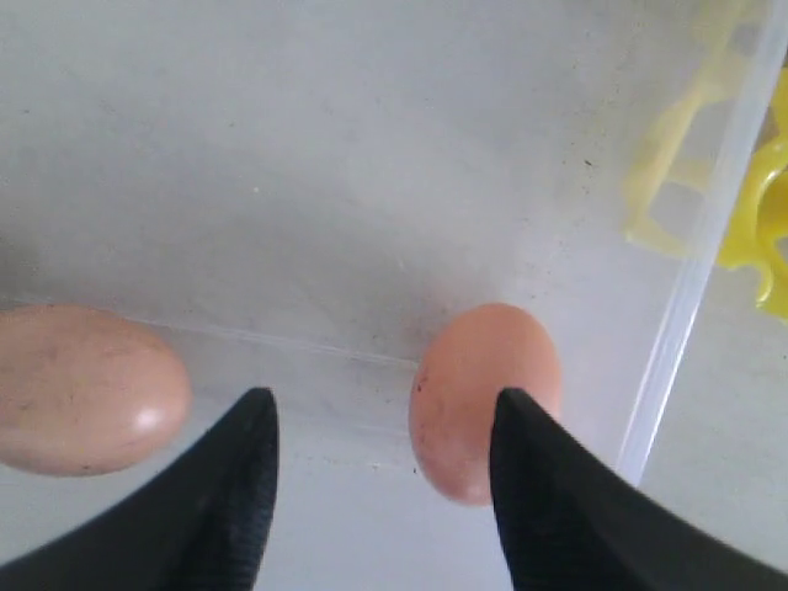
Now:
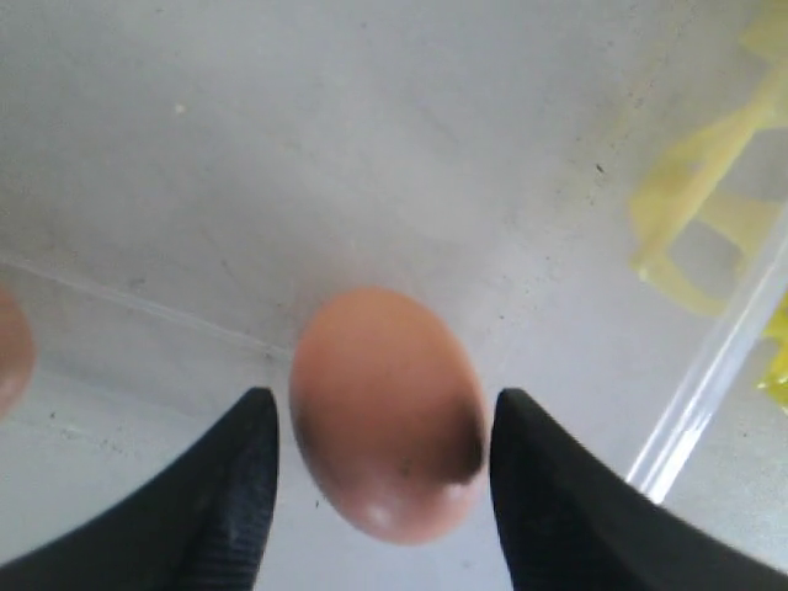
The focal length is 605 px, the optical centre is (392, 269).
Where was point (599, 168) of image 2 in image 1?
[587, 163]
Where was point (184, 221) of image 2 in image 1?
[277, 271]
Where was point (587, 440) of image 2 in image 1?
[629, 383]
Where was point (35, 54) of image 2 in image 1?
[155, 177]
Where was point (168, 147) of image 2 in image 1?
[256, 221]
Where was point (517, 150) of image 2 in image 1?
[516, 164]
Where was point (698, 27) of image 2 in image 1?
[644, 35]
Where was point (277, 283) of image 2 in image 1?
[353, 304]
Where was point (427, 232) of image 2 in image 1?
[459, 242]
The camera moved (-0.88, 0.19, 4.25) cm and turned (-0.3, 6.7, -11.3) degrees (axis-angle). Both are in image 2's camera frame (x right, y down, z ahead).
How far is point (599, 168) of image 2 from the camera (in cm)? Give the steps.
Same point in image 1: (587, 163)
Lens distortion: small
Without the rotation = (587, 163) rotated by (0.3, -6.7, 11.3) degrees = (528, 195)
Disparity in x = 528 - 599 = -71 px
Pixels from centre = 528 - 392 = 136 px
Depth = (focal length * move right - pixels from centre * move ahead) / disparity = (605 * (-0.88) - 136 * 4.25) / (-71) = (-532.4 - 578) / (-71) = -1110.4 / (-71) = 15.6 cm
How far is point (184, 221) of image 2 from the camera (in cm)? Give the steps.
Same point in image 1: (277, 271)
Lens distortion: small
Without the rotation = (277, 271) rotated by (0.3, -6.7, 11.3) degrees = (204, 238)
Disparity in x = 204 - 184 = 20 px
Pixels from centre = 204 - 392 = -188 px
Depth = (focal length * move right - pixels from centre * move ahead) / disparity = (605 * (-0.88) - (-188) * 4.25) / 20 = (-532.4 - (-799)) / 20 = 266.6 / 20 = 13.3 cm
